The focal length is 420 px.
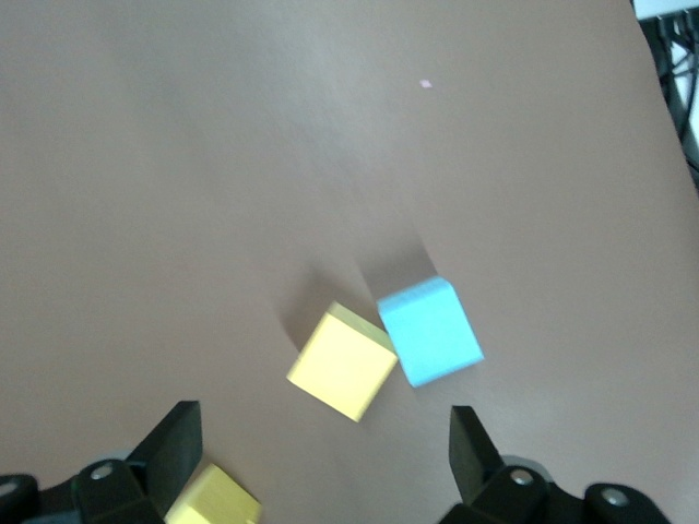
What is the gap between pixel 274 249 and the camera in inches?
14.84

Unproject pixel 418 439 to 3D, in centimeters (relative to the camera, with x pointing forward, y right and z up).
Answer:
(38.5, 6.0, -15.8)

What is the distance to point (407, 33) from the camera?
0.36 m

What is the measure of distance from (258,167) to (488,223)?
20.8 centimetres

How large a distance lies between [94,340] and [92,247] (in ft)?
0.28

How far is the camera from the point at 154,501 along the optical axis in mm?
116

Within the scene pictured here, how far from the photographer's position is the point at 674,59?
1.170 feet

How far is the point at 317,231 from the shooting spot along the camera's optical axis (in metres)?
0.38

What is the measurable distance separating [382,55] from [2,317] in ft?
1.38

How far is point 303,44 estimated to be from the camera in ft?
1.20

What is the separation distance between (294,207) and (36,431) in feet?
1.06

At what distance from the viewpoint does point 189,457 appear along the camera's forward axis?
14.0 centimetres

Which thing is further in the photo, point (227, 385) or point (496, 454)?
point (227, 385)

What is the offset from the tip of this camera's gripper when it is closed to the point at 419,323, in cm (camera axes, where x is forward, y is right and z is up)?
(15.0, 6.0, 2.0)

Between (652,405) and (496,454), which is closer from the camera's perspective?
(496,454)

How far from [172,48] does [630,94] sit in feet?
1.31

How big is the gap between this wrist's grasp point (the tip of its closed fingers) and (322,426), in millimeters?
238

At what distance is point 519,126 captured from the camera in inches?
14.34

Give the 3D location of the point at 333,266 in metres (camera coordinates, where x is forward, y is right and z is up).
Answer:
(0.377, -0.017, 0.000)

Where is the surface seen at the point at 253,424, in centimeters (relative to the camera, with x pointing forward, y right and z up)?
(38.8, -9.1, -14.5)

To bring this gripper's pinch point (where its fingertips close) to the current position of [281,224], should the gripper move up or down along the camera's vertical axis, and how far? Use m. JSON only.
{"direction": "up", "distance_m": 0.100}

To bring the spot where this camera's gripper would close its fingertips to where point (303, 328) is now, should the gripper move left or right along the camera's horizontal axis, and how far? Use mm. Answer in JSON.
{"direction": "left", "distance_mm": 34}

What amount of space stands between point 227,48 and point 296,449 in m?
0.36

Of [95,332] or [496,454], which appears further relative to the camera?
[95,332]

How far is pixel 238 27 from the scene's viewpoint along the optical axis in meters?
0.37
